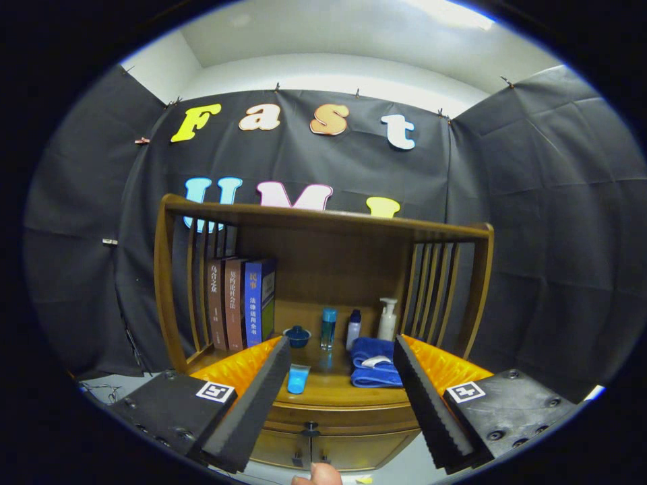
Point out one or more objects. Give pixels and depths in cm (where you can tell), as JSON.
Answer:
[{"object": "white pump bottle", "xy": [387, 320], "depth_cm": 53.2}, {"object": "folded blue towel", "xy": [377, 377], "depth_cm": 33.9}, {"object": "light blue tube", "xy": [297, 378], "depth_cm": 35.6}, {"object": "teal bottle", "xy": [328, 329], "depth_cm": 53.1}, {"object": "cabinet doors", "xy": [326, 455]}, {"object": "countertop", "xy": [340, 393], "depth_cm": 33.1}]

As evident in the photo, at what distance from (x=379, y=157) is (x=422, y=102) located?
62.2 centimetres

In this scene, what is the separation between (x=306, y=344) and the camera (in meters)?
0.54

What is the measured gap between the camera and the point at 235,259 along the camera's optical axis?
1.543 feet

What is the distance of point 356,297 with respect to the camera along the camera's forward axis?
62.7 cm

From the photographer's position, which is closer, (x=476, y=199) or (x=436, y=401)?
(x=436, y=401)

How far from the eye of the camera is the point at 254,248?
627 millimetres

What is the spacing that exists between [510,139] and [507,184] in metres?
0.25

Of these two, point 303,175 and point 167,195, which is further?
point 303,175

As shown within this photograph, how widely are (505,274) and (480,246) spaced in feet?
1.86

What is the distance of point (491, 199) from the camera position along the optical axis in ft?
2.44

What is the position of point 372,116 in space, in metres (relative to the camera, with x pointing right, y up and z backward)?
(0.235, 0.770, -0.965)

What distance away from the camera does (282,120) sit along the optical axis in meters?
0.95

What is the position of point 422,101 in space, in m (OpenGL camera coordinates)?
(0.577, 1.021, -0.991)

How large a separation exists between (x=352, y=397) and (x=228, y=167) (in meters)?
1.11

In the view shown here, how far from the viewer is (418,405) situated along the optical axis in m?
0.07

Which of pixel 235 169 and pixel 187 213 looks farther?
pixel 235 169

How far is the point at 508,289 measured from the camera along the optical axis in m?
0.60
